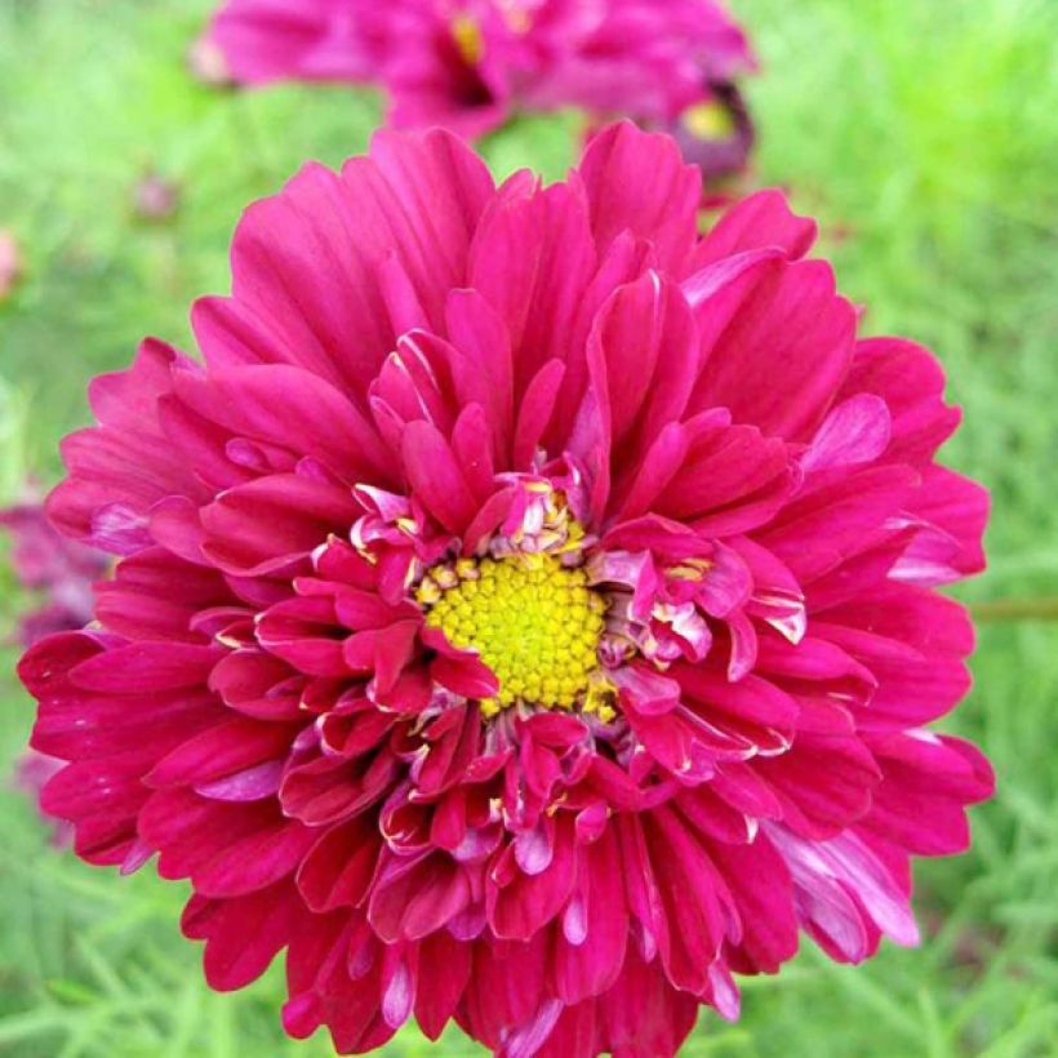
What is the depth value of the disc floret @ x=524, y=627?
135mm

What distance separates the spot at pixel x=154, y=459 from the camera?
130mm

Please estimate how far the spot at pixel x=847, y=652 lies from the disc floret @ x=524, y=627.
23mm

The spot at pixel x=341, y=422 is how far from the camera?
125mm

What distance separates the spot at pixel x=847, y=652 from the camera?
128mm

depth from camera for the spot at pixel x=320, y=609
124mm

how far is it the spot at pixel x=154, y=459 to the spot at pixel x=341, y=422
15mm

